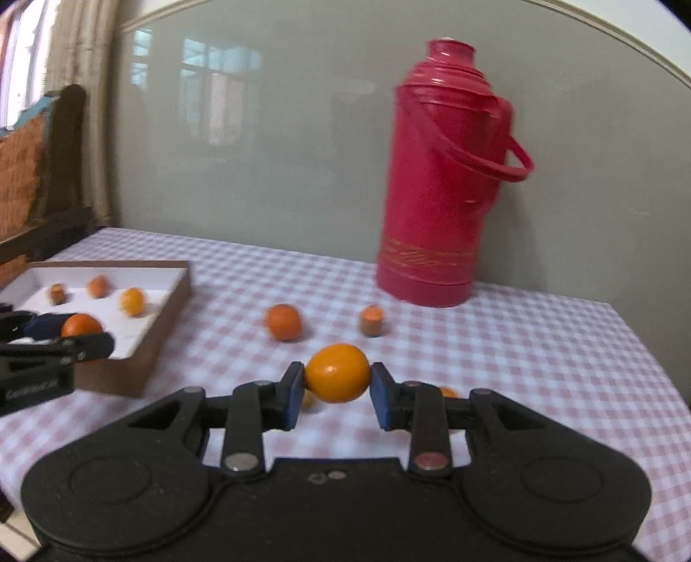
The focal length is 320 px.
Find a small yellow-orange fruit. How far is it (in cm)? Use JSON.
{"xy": [338, 373], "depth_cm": 13.2}
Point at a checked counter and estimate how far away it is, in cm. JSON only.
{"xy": [518, 355], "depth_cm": 33.6}
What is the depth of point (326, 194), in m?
0.554
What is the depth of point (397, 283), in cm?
43.9
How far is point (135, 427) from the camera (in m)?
0.066
